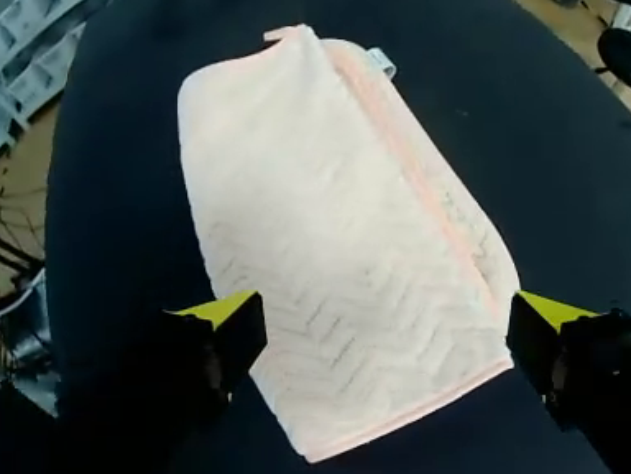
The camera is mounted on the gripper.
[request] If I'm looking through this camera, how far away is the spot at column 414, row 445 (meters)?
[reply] 0.209 meters
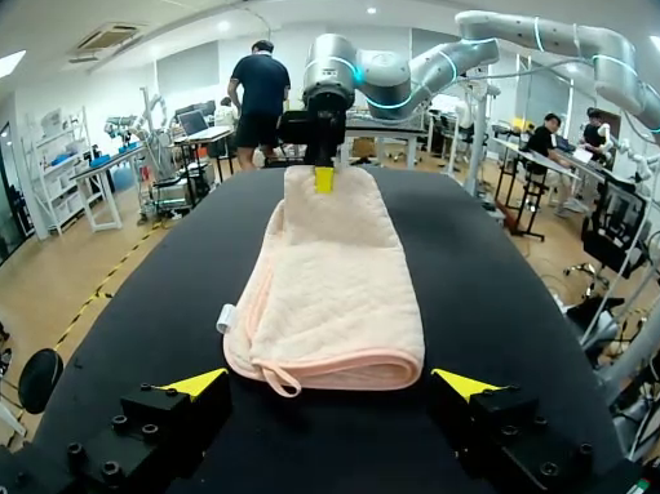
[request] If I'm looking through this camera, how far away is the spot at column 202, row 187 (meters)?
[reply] 2.374 meters
